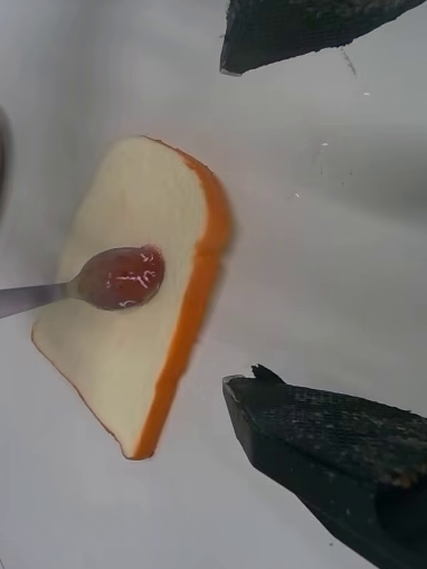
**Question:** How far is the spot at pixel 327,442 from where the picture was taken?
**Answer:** Approx. 2.7 in

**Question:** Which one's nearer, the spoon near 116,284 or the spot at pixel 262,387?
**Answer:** The spot at pixel 262,387

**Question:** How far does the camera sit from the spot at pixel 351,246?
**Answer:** Approx. 6.4 in

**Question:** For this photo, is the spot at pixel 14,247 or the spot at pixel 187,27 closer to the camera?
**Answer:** The spot at pixel 187,27

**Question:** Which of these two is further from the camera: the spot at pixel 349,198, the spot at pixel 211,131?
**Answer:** The spot at pixel 211,131

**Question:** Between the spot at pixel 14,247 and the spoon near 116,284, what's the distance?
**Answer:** Approx. 6.1 in

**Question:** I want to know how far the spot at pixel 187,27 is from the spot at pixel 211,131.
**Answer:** Approx. 2.6 in

